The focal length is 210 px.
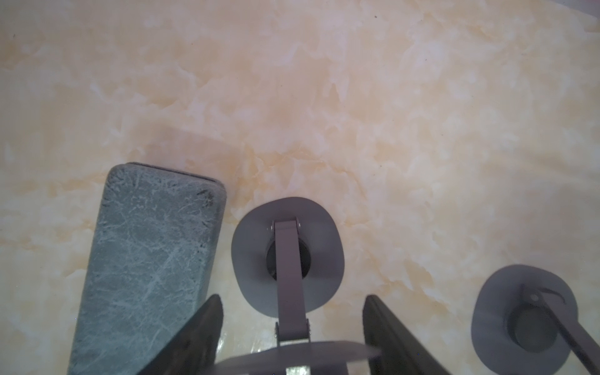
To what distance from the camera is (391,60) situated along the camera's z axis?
16.2cm

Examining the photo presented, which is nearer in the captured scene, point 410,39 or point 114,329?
point 114,329

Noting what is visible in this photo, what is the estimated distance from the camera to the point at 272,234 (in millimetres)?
157

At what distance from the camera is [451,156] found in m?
0.163

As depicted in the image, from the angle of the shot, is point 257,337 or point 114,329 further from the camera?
point 257,337

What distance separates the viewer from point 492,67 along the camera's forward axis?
0.164 m

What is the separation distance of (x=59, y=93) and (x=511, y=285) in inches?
14.50

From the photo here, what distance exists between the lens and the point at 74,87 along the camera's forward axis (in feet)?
0.510

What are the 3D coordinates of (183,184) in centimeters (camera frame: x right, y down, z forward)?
(-6.5, -0.1, 12.3)

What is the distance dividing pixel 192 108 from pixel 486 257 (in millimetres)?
250

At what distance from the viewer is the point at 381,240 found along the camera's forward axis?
0.528ft

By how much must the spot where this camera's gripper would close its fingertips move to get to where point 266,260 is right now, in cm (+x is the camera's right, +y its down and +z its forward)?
(-2.0, 0.1, 6.1)

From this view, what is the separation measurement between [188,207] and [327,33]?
0.507 feet

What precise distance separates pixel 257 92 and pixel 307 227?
0.340 feet

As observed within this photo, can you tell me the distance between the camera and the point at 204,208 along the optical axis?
0.125m

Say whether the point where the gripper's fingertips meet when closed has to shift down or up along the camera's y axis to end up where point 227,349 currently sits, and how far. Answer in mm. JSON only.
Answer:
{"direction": "down", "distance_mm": 64}

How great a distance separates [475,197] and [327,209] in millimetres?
116

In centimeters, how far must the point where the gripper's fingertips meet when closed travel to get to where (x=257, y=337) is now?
8.8

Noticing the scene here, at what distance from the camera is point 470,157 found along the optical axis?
0.163m

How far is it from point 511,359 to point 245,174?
9.64 inches

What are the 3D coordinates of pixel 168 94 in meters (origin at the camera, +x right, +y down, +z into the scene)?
(-0.093, -0.065, 0.157)

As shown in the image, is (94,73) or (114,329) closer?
(114,329)

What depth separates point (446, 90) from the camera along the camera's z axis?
0.163m

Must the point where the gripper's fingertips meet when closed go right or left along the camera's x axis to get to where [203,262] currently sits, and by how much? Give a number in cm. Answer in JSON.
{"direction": "left", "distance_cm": 5.4}

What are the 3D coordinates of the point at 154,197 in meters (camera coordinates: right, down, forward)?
(-0.081, 0.006, 0.122)
